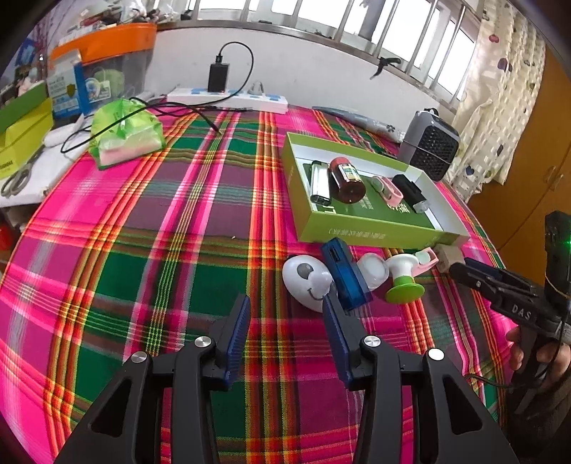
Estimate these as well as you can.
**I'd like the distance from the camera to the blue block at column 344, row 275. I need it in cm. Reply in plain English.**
The blue block at column 344, row 275 is at a depth of 14.6 cm.

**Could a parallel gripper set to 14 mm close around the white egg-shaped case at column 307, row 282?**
no

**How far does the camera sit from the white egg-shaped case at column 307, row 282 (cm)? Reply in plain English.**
Along the camera's viewing axis, the white egg-shaped case at column 307, row 282 is 13.4 cm out.

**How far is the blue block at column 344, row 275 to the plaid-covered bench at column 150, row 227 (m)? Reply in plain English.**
A straight line from the blue block at column 344, row 275 to the plaid-covered bench at column 150, row 227 would be 0.155 m long.

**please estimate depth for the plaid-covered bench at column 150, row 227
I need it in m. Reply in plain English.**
The plaid-covered bench at column 150, row 227 lies at roughly 0.156 m from the camera.

